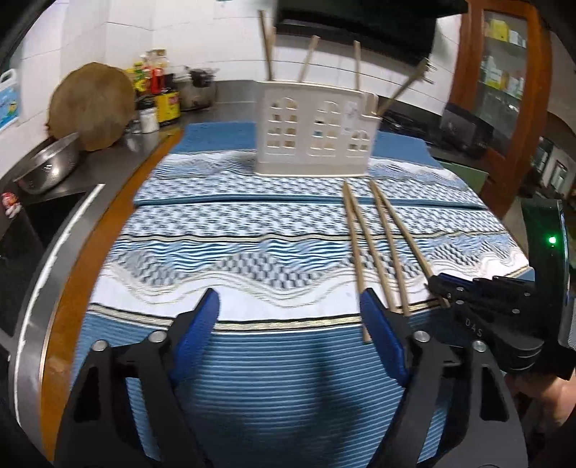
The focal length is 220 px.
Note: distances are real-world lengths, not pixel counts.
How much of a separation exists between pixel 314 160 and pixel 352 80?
1013 millimetres

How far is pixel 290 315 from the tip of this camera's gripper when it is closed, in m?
0.054

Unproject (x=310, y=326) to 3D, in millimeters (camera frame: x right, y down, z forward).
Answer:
(16, 75, 167)

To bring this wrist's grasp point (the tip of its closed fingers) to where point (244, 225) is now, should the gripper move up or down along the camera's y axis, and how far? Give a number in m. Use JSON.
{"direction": "up", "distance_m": 0.043}

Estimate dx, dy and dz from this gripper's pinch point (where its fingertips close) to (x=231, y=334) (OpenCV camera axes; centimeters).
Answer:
(-4.6, 4.4, 2.5)

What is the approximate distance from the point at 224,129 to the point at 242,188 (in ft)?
0.903

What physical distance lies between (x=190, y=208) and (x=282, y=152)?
0.151m

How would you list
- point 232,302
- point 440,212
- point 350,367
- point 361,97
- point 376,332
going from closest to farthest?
point 376,332 → point 350,367 → point 232,302 → point 361,97 → point 440,212

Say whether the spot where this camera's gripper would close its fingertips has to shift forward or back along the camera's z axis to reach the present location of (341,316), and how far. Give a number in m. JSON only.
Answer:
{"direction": "forward", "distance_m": 0.044}

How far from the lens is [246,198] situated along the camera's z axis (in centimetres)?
28.1

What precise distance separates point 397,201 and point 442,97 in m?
1.428

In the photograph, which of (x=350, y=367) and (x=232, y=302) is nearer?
(x=350, y=367)

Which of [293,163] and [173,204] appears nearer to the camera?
[173,204]

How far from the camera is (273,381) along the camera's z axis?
5.19 inches

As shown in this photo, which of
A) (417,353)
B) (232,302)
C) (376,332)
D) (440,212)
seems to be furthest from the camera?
(440,212)

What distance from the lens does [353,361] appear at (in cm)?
14.6

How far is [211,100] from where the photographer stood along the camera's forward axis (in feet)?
2.686

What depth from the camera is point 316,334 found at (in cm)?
16.2

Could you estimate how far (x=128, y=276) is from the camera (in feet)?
0.579

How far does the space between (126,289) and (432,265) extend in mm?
334

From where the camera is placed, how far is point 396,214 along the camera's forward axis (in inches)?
11.17

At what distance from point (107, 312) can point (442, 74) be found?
1.790 m

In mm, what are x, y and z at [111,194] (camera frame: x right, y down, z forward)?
(-329, -71, 305)

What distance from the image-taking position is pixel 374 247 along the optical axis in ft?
0.765

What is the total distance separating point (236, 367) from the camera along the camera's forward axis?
0.447 feet

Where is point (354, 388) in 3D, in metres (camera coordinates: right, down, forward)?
(0.047, 0.115, 0.129)

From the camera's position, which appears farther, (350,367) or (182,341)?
(350,367)
